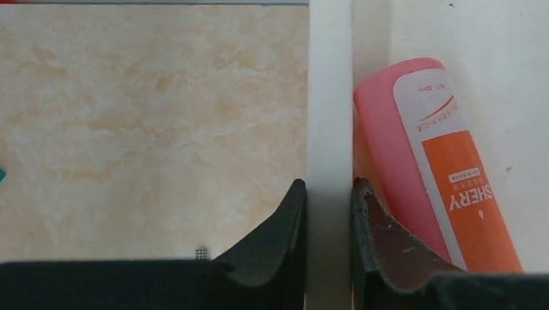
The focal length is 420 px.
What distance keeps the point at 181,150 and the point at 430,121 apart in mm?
315

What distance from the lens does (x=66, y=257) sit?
16.54 inches

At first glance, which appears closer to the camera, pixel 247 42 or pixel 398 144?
pixel 398 144

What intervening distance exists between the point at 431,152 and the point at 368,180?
25 millimetres

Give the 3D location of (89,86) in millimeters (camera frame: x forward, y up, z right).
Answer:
(450, 71, -188)

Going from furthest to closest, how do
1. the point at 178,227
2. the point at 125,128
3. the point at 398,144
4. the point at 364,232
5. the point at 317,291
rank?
1. the point at 125,128
2. the point at 178,227
3. the point at 398,144
4. the point at 317,291
5. the point at 364,232

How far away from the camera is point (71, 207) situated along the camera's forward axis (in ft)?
1.41

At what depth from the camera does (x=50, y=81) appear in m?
0.46

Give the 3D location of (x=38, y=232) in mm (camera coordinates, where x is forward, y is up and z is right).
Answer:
(429, -73, -221)

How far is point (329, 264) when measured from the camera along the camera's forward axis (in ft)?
0.39

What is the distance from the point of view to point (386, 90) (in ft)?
0.48

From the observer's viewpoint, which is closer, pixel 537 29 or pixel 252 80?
pixel 537 29

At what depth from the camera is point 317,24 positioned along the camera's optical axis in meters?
0.14

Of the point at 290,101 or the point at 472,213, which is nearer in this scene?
the point at 472,213

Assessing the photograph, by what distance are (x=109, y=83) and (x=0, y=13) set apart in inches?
6.13

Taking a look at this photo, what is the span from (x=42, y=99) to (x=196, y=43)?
6.59 inches

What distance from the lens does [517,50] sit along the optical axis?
0.524 feet

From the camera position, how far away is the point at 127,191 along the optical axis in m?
0.42

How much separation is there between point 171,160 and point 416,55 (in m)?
0.30

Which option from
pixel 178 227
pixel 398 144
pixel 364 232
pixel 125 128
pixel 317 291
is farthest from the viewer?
pixel 125 128

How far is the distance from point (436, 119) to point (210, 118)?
306 millimetres

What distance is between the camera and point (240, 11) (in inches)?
17.31

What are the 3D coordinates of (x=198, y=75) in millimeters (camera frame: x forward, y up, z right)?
(434, 82, -76)
